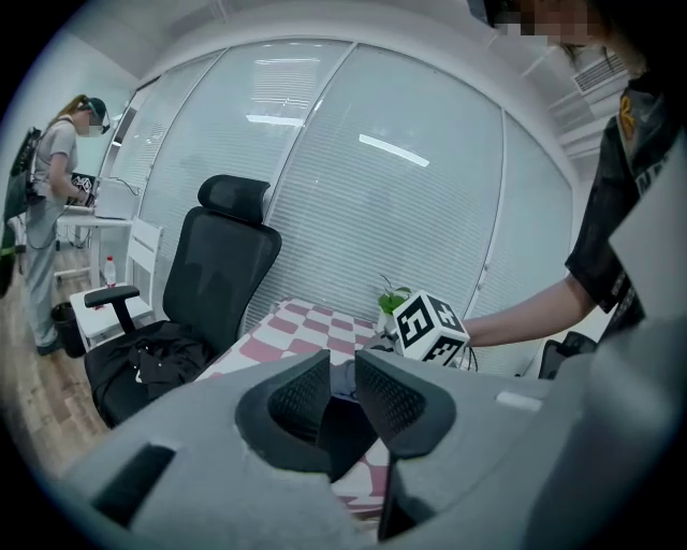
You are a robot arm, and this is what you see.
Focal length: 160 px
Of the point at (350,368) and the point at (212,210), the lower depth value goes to the point at (350,368).
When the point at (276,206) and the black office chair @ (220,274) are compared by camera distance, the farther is the point at (276,206).
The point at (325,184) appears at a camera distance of 66.4 cm.
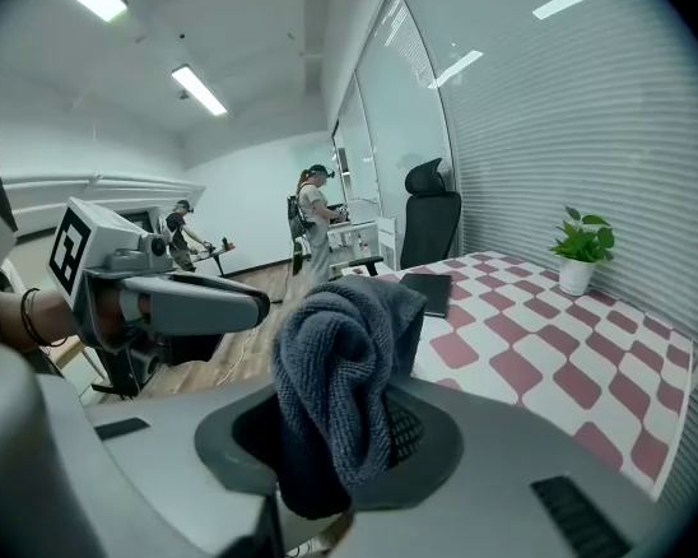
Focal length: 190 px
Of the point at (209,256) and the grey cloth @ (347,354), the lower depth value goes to the grey cloth @ (347,354).
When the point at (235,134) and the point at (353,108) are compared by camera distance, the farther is the point at (235,134).
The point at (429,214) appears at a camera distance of 97.1 cm.
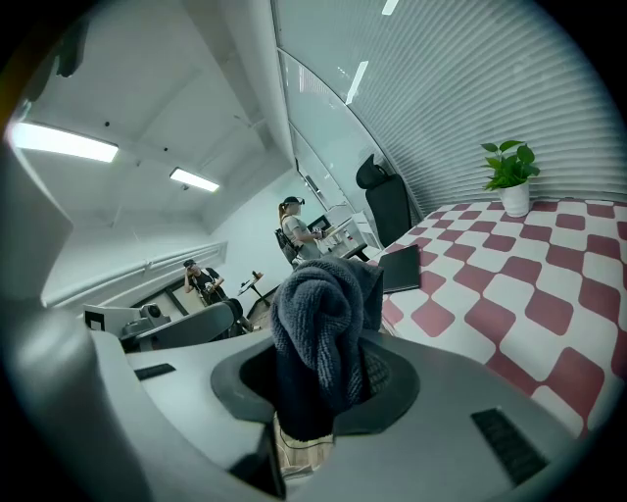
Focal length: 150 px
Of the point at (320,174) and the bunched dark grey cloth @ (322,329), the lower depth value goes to the bunched dark grey cloth @ (322,329).
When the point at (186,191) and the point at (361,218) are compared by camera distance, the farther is the point at (186,191).
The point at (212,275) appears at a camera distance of 248.4 cm.
